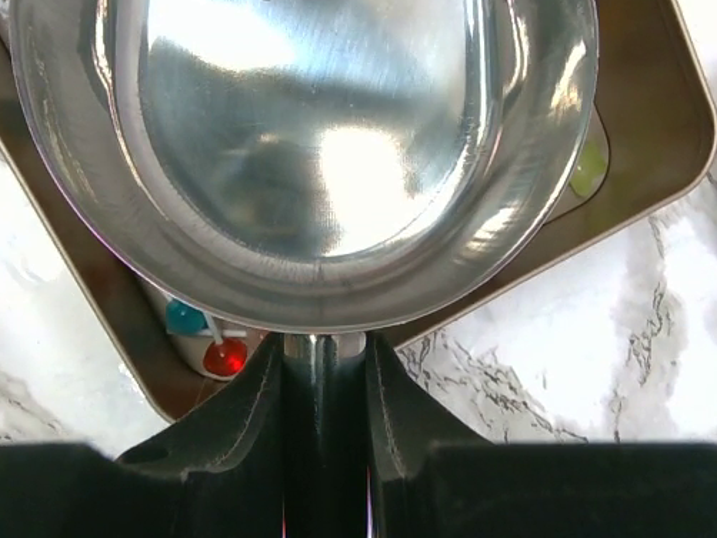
Does point (566,140) appear deeper in the image than point (483,377)?
(1) Yes (2) No
(2)
Need depth of point (377,107) from the camera.
(1) 125 mm (2) 80 mm
(1)
What's the straight distance from point (199,196) over to point (537,330)?
(1) 155 mm (2) 910 mm (3) 280 mm (4) 505 mm
(1)
